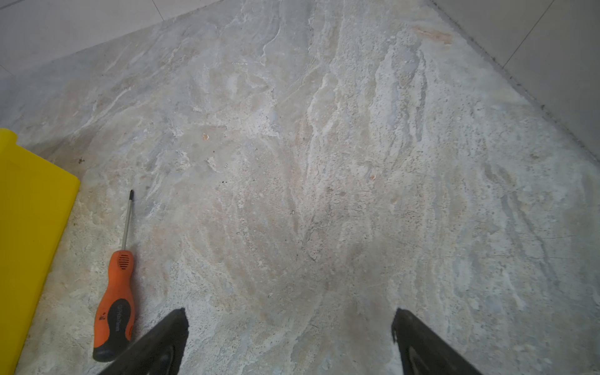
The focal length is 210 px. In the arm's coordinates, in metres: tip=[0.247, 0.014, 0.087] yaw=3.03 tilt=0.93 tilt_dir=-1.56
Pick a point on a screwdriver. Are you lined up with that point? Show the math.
Screwdriver: at (115, 314)
Where the gripper would land if lowered vertically: (306, 312)
Error right in the picture: about -0.151 m
Error up in the picture: about 0.000 m
Picture right, in the arm's axes = (cos(yaw), sin(yaw)) = (cos(3.03), sin(3.03)) = (-0.994, 0.111)
Picture up, in the arm's axes = (-sin(yaw), cos(yaw)) = (-0.111, -0.994)
Move = error right * picture right + error up * picture up = -0.151 * (-0.994, 0.111) + 0.000 * (-0.111, -0.994) = (0.150, -0.017) m
New position = tip + move = (0.247, 0.014) + (0.150, -0.017) = (0.397, -0.003) m
Length of the move = sqrt(0.150^2 + (-0.017)^2) = 0.151 m
Lined up (within 0.02 m)? 0.151 >= 0.02, so no
